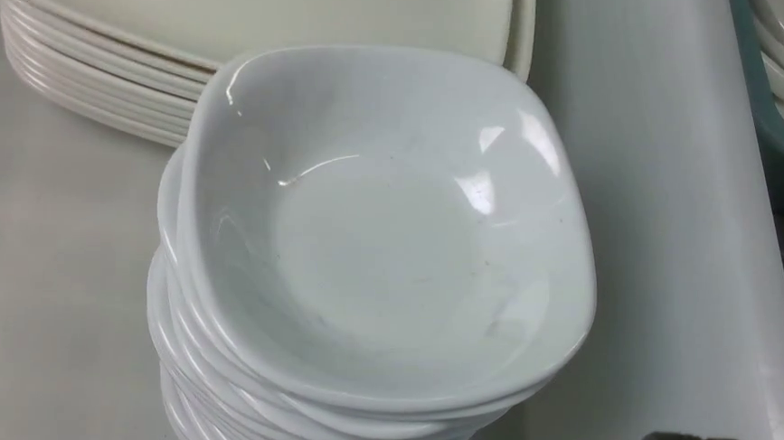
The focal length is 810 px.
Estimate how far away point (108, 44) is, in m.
0.317
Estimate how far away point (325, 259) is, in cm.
26.2
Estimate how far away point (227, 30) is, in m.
0.345
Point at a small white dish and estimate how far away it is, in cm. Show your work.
Position in the image: (415, 310)
Endpoints: (177, 229), (586, 229)
Apparent span = 586 - 177 = 409 px
Real span ≈ 12.7 cm
Depth = focal length · real span / apparent span = 810 · 12.7 / 409 = 25.2 cm
